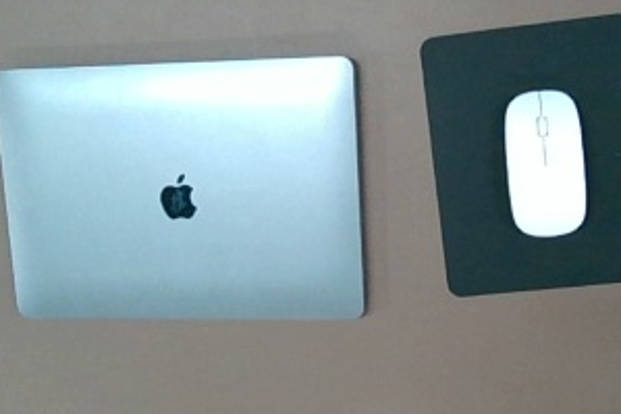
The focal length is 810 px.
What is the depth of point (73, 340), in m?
0.69
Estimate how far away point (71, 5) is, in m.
0.65
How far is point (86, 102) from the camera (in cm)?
65.8
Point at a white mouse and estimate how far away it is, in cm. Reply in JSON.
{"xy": [545, 154], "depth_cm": 62.6}
